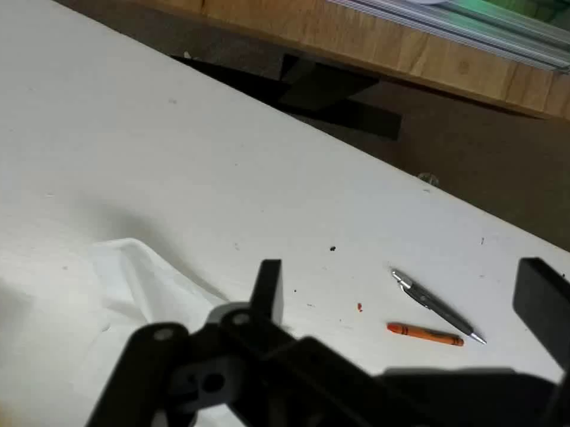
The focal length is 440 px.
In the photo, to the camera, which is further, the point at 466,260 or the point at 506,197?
the point at 506,197

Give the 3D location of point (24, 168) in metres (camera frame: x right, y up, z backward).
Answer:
(-0.211, 0.037, -0.373)

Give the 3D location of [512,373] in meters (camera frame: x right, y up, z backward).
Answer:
(0.051, -0.036, -0.094)

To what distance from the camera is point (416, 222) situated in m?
0.420

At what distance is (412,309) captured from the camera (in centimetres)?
43.1

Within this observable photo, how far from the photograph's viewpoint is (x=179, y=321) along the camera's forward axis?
15.48 inches

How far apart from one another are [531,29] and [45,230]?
0.546 meters

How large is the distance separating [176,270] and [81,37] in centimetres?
20.8

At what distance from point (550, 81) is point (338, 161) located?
1.087ft

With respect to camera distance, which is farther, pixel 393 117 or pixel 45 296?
pixel 393 117

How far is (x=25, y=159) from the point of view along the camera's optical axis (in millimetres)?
373

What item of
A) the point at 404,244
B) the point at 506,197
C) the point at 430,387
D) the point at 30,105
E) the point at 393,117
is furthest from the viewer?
the point at 506,197

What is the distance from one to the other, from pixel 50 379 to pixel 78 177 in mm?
176

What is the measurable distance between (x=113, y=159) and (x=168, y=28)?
0.878 m

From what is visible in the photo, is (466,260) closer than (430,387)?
No

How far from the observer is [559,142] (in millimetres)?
1298

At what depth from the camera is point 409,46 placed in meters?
0.512

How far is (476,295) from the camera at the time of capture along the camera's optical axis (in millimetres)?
440

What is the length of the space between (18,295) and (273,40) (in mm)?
367

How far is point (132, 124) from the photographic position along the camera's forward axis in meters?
0.381

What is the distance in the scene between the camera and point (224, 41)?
1.152 meters

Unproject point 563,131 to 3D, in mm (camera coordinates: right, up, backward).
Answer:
(868, 257, -1296)

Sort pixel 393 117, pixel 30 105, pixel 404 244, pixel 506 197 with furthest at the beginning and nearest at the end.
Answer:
1. pixel 506 197
2. pixel 393 117
3. pixel 404 244
4. pixel 30 105
